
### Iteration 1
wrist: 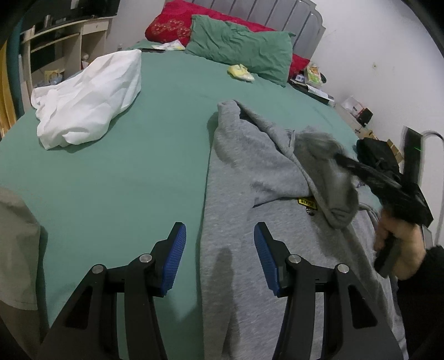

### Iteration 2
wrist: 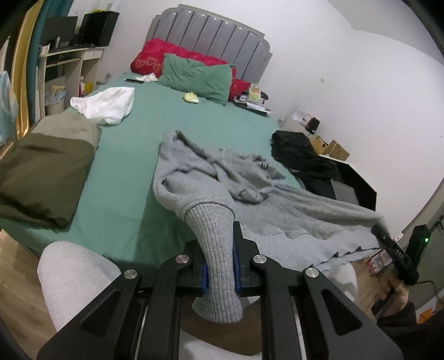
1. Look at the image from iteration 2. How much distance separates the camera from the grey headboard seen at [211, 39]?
roughly 143.1 cm

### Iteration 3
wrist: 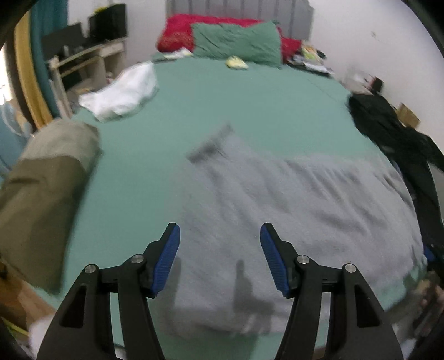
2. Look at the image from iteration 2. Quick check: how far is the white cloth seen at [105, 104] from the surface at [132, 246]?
roughly 62.6 cm
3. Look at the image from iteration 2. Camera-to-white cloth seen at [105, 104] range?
roughly 56.9 cm
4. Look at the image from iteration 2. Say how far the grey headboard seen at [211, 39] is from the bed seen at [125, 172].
roughly 187.1 cm
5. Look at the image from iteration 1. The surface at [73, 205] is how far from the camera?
roughly 15.3 cm
